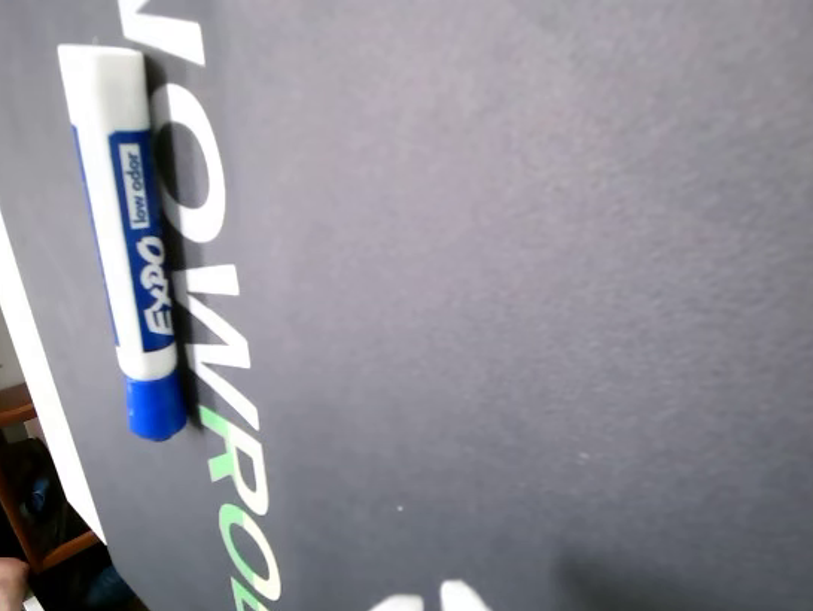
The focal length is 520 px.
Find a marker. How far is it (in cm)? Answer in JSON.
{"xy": [130, 246], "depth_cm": 14.3}
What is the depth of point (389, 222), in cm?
9.5
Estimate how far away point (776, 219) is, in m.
0.058
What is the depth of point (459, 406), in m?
0.099
